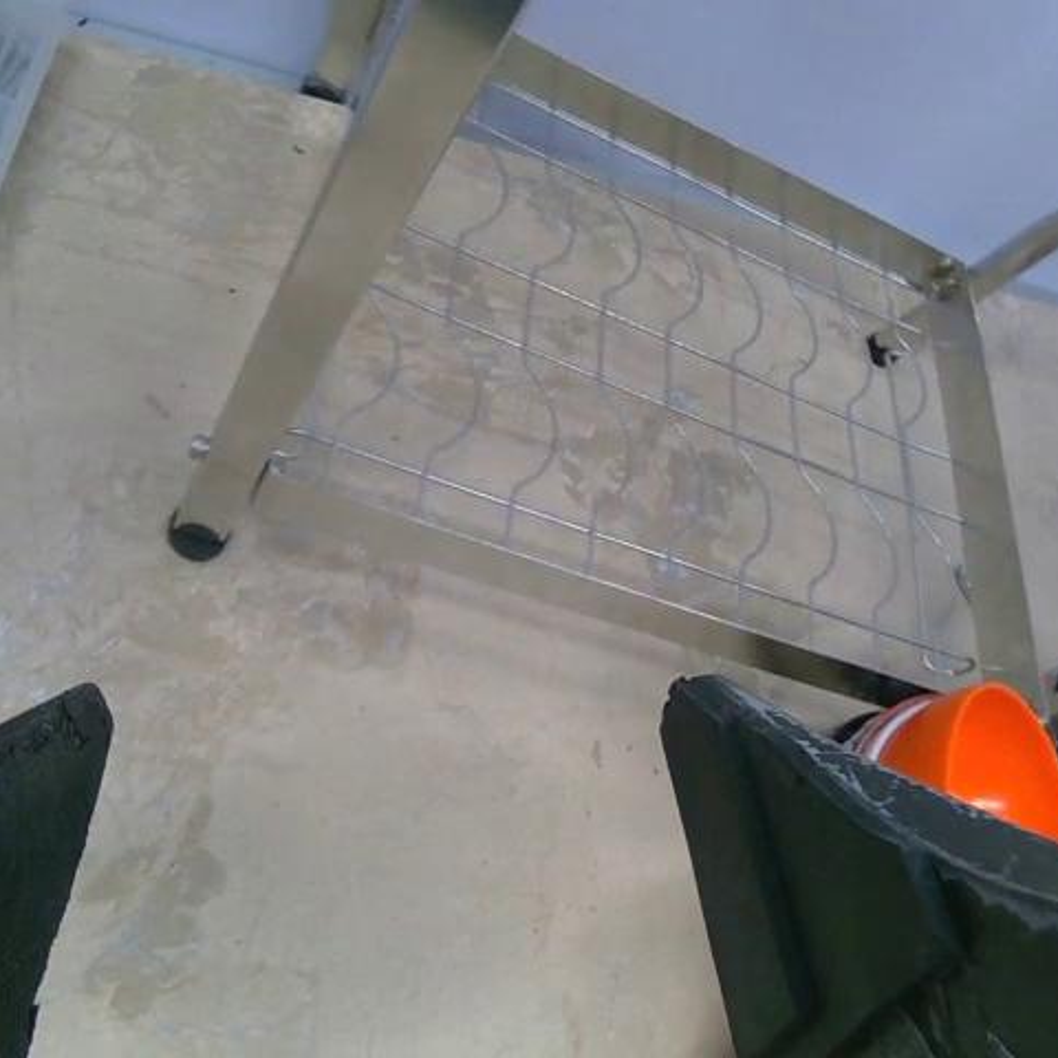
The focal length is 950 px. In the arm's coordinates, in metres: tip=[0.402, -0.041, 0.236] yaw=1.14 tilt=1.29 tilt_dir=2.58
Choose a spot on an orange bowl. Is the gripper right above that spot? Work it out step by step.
Orange bowl: pixel (973, 748)
Where the gripper would land: (169, 848)
Error right in the image ≈ 0.290 m
Error up in the image ≈ 0.041 m
Image right, in the arm's axes = (cos(yaw), sin(yaw)) = (cos(1.14), sin(1.14)) = (0.418, 0.909)
Image up, in the arm's axes = (-sin(yaw), cos(yaw)) = (-0.909, 0.418)
Move = error right × image right + error up × image up = 0.290 × (0.418, 0.909) + 0.041 × (-0.909, 0.418) = (0.084, 0.281) m
Target = tip + move = (0.402, -0.041) + (0.084, 0.281) = (0.486, 0.240) m
Distance to move = √(0.084² + 0.281²) = 0.293 m
Lined up (within 0.02 m)? 0.293 ≥ 0.02, so no
